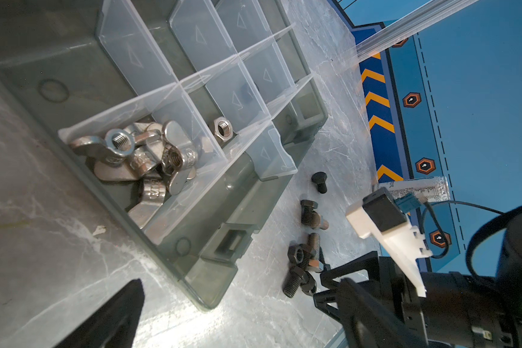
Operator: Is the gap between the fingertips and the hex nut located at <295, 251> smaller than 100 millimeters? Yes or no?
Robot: no
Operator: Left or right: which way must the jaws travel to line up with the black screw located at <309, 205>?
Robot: right
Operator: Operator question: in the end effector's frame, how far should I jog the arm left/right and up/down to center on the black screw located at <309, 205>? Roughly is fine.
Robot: right by 106 millimeters / down by 86 millimeters
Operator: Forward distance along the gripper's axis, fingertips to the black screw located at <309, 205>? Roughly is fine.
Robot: 189 millimeters
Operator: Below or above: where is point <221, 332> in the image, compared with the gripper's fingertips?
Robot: below
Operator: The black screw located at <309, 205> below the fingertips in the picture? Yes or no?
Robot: no
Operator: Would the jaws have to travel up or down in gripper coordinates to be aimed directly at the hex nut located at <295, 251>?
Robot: down
